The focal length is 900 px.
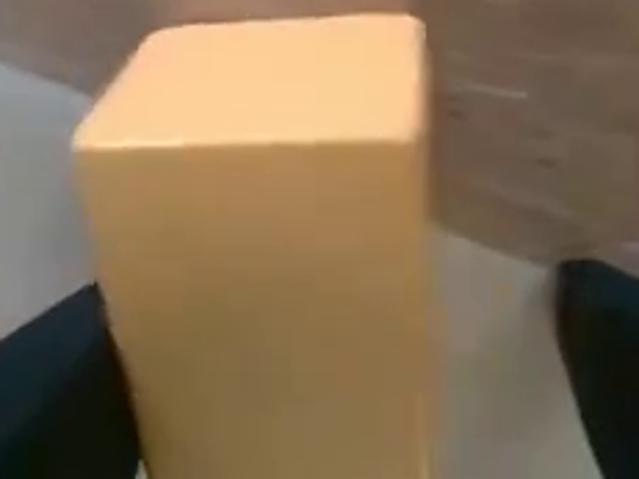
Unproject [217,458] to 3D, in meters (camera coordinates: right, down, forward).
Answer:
(-0.010, 0.022, 0.093)

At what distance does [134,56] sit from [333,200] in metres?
0.030

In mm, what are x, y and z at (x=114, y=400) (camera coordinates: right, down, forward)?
(-20, 15, 87)

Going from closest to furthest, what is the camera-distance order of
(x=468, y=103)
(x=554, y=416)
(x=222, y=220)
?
(x=222, y=220), (x=468, y=103), (x=554, y=416)

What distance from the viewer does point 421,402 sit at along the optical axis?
8.7cm

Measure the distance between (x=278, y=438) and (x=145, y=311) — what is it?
0.062ft

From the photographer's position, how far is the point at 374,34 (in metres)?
0.090

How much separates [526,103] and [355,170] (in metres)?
0.032

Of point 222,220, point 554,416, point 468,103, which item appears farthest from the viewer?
point 554,416

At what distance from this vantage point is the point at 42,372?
77 mm

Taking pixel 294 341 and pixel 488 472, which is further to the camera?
pixel 488 472

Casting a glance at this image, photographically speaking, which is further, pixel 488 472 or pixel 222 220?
pixel 488 472

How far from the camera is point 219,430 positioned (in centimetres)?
9.1

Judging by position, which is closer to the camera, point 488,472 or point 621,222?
point 621,222

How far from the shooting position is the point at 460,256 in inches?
4.39

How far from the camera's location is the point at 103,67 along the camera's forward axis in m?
0.103

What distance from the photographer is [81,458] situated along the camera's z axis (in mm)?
80

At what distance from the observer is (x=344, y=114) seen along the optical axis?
3.03 inches

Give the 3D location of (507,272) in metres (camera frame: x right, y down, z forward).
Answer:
(0.023, 0.004, 0.112)

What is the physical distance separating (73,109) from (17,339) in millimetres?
33

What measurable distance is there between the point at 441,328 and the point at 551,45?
0.132 feet

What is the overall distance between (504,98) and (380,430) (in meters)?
0.038

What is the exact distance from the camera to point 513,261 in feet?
0.365
